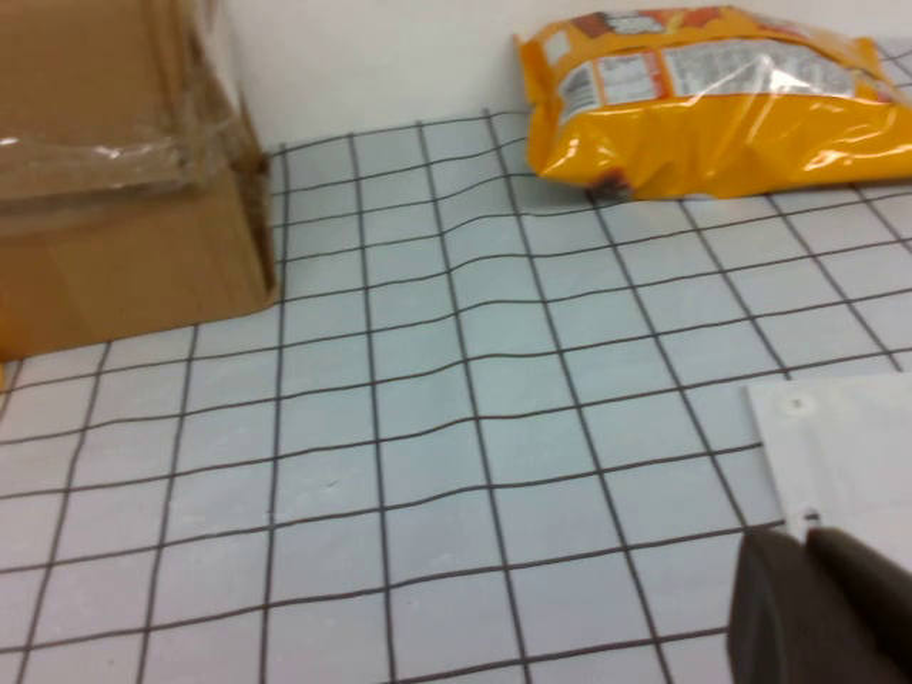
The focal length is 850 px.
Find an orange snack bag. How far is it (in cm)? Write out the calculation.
Pixel: (707, 100)
Opposite edges: (533, 112), (900, 92)
Size in pixels = sqrt((900 - 533)^2 + (112 - 92)^2) = 368 px
True size: about 19.6 cm
Depth = focal length * true size / size in pixels = 850 * 19.6 / 368 = 45.3 cm
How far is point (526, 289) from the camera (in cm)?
43.2
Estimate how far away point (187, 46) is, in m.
0.344
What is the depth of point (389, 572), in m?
0.321
